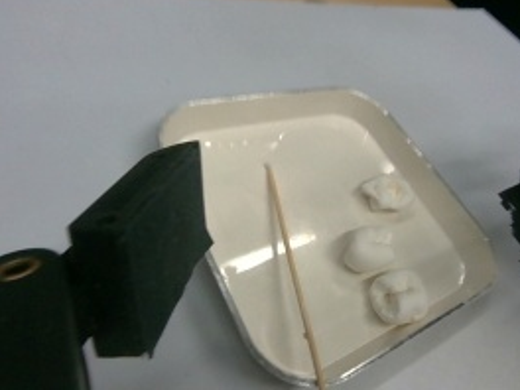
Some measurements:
Jaw opening for the soft white marshmallow at (398, 290)? Tell me briefly.
Answer: Something like 2.6 centimetres.
Which is more close to camera, the soft white marshmallow at (398, 290) or the shiny white square tray? Answer in a sentence.
Answer: The soft white marshmallow is in front.
If you measured straight from the shiny white square tray at (331, 140) to the thin wooden skewer at (270, 174) with a ruler, what would you get? Tell me briefly.
Answer: 5.5 centimetres or so.
